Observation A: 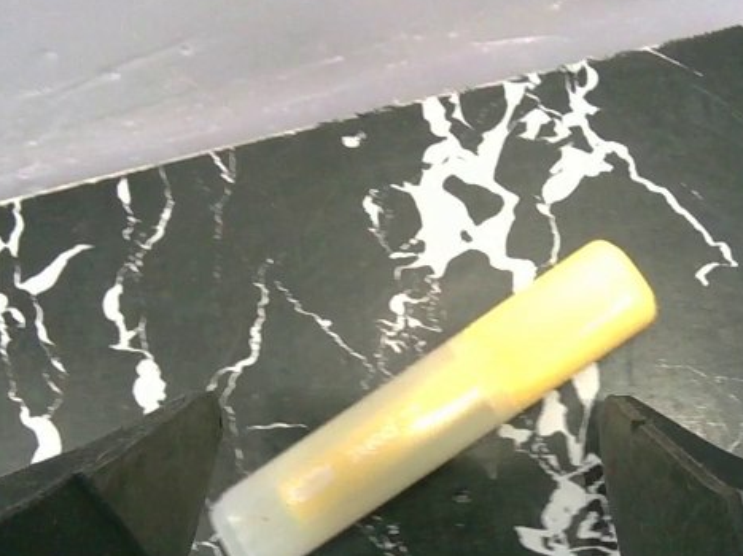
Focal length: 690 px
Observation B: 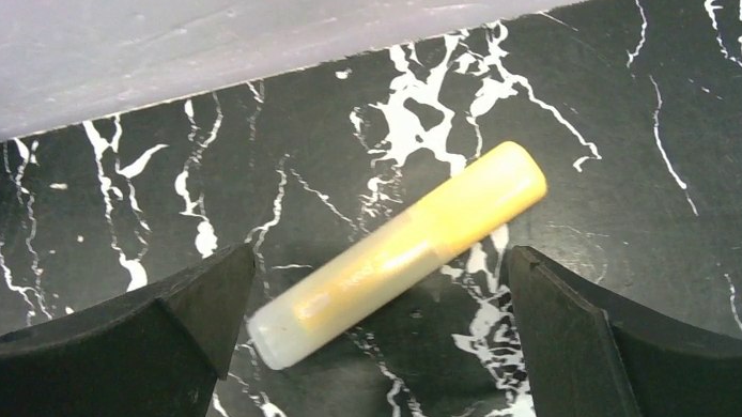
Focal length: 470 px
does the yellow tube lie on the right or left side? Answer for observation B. right
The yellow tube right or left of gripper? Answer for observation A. right
